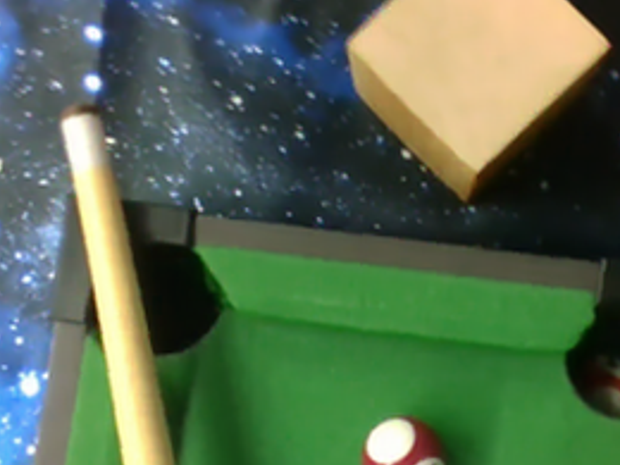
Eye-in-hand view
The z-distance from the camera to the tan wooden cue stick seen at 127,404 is 30.1 centimetres.
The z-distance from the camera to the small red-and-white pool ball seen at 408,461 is 29.8 centimetres.
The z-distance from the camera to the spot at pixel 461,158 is 32.6 centimetres.
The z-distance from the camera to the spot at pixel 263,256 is 31.6 centimetres.
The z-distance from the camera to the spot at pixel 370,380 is 32.5 centimetres.
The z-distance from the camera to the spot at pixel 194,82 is 39.6 centimetres.
